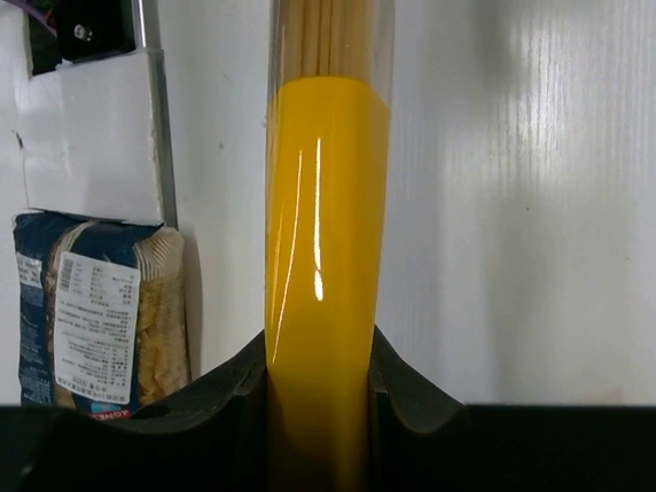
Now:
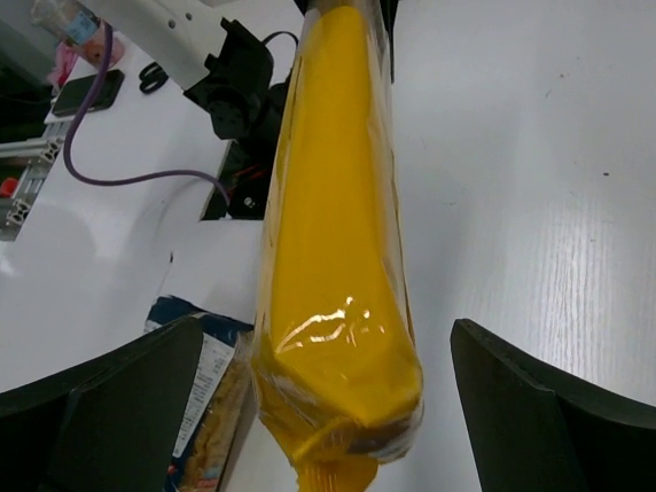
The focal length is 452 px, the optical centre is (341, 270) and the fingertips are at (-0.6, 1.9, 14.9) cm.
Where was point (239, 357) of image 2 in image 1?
[149, 275]
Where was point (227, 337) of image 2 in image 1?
[123, 255]
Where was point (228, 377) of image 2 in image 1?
[147, 303]
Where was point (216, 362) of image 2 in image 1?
[122, 292]
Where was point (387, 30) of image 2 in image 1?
out of view
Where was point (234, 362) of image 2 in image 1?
[146, 284]
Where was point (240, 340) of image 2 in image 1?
[141, 253]
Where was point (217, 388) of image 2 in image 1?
[138, 319]
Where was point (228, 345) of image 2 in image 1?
[129, 267]
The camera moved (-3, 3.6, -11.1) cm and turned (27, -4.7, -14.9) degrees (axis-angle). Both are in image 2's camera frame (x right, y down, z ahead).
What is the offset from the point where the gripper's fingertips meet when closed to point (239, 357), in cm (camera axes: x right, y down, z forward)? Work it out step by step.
Match in image 1: (149, 275)
Lens distortion: small
Without the rotation = (149, 275) rotated by (-27, 4.7, 14.9) degrees = (152, 448)
Parallax in y = 448 - 357 = 91 px
Pixels from centre = 448 - 270 = 178 px
Depth = (focal length * move down - pixels from centre * move ahead) / parallax = (452 * 3.6 - 178 * (-11.1)) / 91 = (1627.2 - (-1975.8)) / 91 = 3603 / 91 = 39.6 cm
Right of the camera = (x - centre x) * depth / focal length = (239 - 341) * 39.6 / 452 = -8.9 cm
Down from the camera = (y - centre y) * depth / focal length = (357 - 270) * 39.6 / 452 = 7.6 cm
From the fingertips = (right, down, depth) - fingertips = (-8.9, 7.6, 39.6) - (-0.6, 1.9, 14.9) = (-8.3, 5.7, 24.7) cm
Would the fingertips close on that exact spot? no
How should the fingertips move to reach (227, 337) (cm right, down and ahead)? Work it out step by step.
Match in image 1: (123, 255)
Lens distortion: small
Without the rotation = (123, 255) rotated by (-27, 4.7, 14.9) degrees = (137, 419)
Parallax in x = 137 - 227 = -90 px
Pixels from centre = 137 - 341 = -204 px
Depth = (focal length * move right - pixels from centre * move ahead) / parallax = (452 * (-3) - (-204) * (-11.1)) / (-90) = (-1356 - 2264.4) / (-90) = -3620.4 / (-90) = 40.2 cm
Right of the camera = (x - centre x) * depth / focal length = (227 - 341) * 40.2 / 452 = -10.1 cm
Down from the camera = (y - centre y) * depth / focal length = (337 - 270) * 40.2 / 452 = 6.0 cm
From the fingertips = (right, down, depth) - fingertips = (-10.1, 6.0, 40.2) - (-0.6, 1.9, 14.9) = (-9.5, 4.1, 25.3) cm
Would the fingertips close on that exact spot? no
